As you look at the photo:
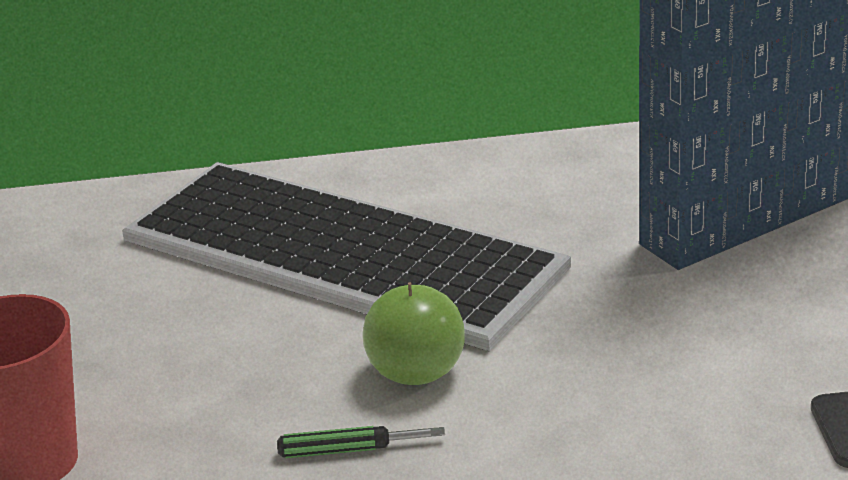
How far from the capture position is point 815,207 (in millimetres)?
1401

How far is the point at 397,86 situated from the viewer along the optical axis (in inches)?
140.94

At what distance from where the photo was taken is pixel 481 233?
4.540 ft

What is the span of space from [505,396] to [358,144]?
7.157 feet

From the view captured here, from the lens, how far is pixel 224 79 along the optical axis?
3663 millimetres

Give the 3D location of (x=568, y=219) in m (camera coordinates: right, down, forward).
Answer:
(0.121, -0.017, 1.421)

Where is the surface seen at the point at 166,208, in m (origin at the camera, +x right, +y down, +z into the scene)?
(-0.220, -0.027, 1.446)

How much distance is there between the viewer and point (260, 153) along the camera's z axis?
11.033ft

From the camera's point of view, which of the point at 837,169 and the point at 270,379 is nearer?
the point at 270,379

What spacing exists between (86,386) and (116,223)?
23.8 cm

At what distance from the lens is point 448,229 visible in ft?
4.550

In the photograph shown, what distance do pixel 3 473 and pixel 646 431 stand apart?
0.441 m

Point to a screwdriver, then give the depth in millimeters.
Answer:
(346, 440), 1164 millimeters

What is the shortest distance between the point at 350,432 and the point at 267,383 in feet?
0.356

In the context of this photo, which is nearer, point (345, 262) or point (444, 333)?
point (444, 333)

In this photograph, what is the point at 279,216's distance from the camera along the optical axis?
142.2 cm

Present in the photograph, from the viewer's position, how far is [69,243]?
56.69 inches

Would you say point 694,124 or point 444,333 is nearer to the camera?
point 444,333
